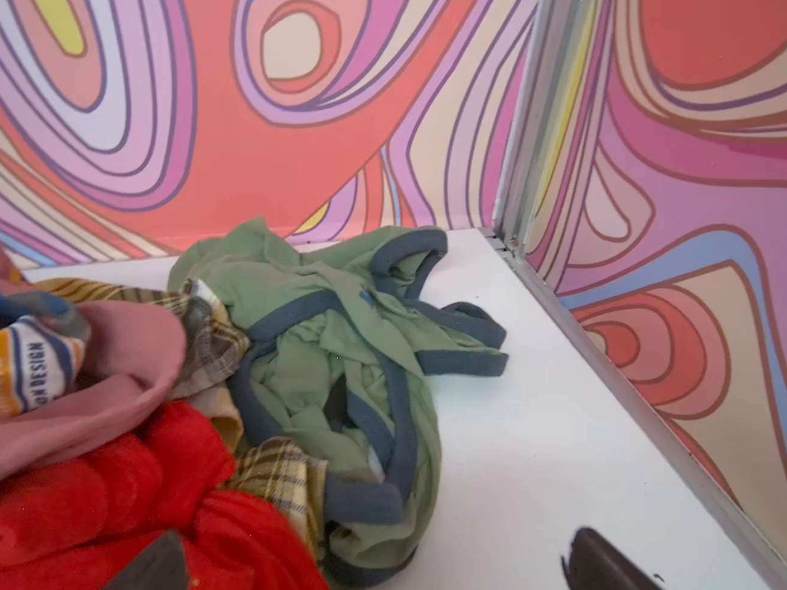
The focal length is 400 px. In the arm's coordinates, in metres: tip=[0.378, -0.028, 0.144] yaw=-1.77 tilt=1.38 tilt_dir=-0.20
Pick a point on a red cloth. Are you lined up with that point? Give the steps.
Red cloth: pixel (5, 569)
Spot straight below the gripper: below the picture
Gap right in the picture ≈ -0.107 m
Gap up in the picture ≈ 0.010 m
Picture right, in the arm's axes = (cos(yaw), sin(yaw)) = (cos(-1.77), sin(-1.77)) = (-0.198, -0.980)
Picture up, in the arm's axes = (-sin(yaw), cos(yaw)) = (0.980, -0.198)
Move = gap right * picture right + gap up * picture up = -0.107 * (-0.198, -0.980) + 0.010 * (0.980, -0.198) = (0.031, 0.103) m
Goal = tip + move = (0.378, -0.028) + (0.031, 0.103) = (0.409, 0.075) m
Length of the move = sqrt(0.031^2 + 0.103^2) = 0.108 m
Lined up (within 0.02 m)? 0.108 >= 0.02, so no
